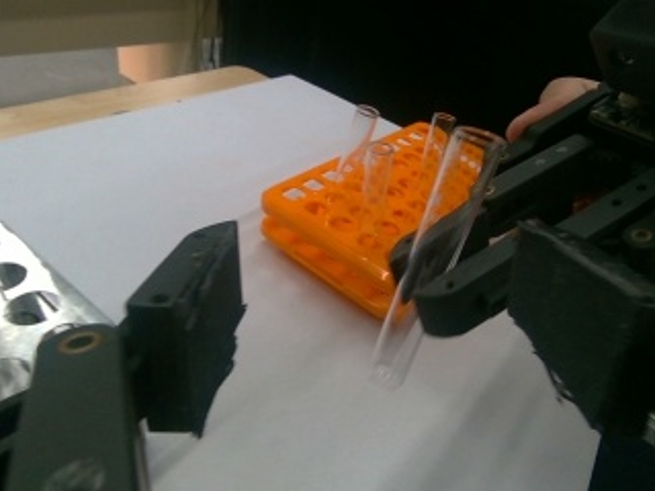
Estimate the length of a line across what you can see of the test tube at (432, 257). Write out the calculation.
Actual size ≈ 1.5 cm
Edge pixels: (412, 249), (453, 266)
Size in pixels = sqrt((453 - 412)^2 + (266 - 249)^2) = 44 px
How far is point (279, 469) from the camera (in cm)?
21.6
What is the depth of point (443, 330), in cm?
14.1
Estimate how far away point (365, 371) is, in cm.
27.1
